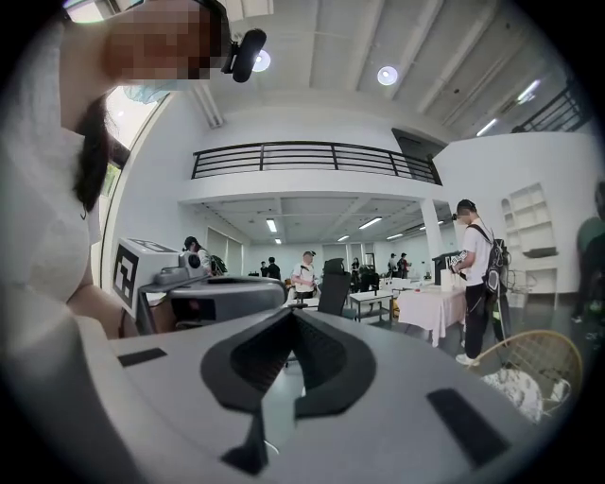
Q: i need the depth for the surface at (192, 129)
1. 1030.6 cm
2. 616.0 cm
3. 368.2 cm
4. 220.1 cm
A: 4.
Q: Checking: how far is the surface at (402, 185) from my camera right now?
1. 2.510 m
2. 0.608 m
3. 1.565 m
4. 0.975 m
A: 1.
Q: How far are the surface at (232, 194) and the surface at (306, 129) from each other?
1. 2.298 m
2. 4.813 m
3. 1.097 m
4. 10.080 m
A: 1.
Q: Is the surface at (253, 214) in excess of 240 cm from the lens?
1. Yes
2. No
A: 1.
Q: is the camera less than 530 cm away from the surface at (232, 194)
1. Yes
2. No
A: 1.
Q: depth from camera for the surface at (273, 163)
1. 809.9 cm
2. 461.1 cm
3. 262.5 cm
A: 3.
